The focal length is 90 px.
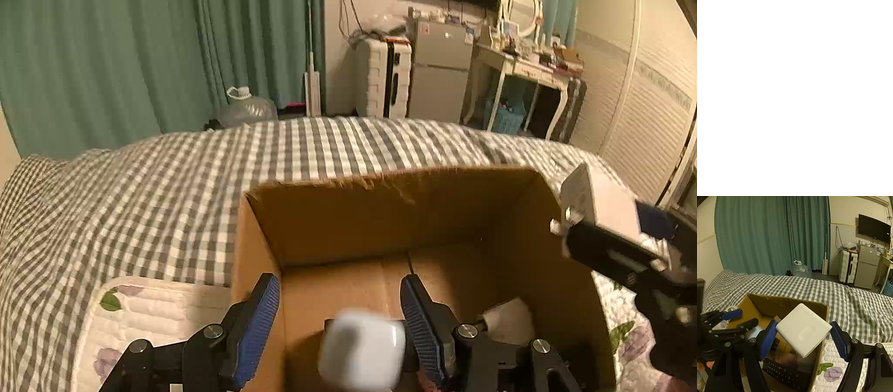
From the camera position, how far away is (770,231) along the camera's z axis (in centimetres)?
130.8

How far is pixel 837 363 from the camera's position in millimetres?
170

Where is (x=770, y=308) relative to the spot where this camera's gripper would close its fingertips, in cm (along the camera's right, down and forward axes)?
(-8.5, 0.1, 13.5)

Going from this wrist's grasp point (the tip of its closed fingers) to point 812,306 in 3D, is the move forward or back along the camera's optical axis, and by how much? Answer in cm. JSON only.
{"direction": "forward", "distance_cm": 6.9}

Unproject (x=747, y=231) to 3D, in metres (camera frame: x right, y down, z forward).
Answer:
(-0.672, -0.858, 0.942)

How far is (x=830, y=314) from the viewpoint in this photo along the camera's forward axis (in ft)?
0.917

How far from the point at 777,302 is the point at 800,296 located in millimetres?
141

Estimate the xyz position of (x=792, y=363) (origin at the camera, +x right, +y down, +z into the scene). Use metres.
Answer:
(-0.011, 0.173, 0.186)

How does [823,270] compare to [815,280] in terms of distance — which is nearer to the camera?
[815,280]

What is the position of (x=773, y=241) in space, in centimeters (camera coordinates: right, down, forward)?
(-40.2, -95.0, 148.0)

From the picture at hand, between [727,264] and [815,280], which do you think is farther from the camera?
[727,264]

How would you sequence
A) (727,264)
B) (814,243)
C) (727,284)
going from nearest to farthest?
1. (727,284)
2. (727,264)
3. (814,243)

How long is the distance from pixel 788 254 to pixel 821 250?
0.763 metres

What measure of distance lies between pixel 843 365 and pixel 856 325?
133 mm

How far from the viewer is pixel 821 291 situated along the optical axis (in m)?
0.352

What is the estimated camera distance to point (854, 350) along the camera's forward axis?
0.054 meters

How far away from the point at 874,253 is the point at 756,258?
1901mm

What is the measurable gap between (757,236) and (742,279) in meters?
0.949

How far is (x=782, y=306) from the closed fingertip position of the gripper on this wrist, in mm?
119

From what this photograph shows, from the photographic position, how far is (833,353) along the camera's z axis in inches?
7.57

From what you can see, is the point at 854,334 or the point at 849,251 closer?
the point at 854,334

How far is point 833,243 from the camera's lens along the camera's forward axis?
1.585m

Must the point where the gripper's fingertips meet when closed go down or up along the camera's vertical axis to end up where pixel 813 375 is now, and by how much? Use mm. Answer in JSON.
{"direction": "down", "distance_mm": 87}

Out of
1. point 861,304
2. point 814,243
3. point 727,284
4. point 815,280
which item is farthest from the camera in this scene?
point 814,243

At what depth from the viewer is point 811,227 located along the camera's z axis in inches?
62.46

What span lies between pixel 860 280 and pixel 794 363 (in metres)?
1.737

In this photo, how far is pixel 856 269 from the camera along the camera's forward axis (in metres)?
1.336
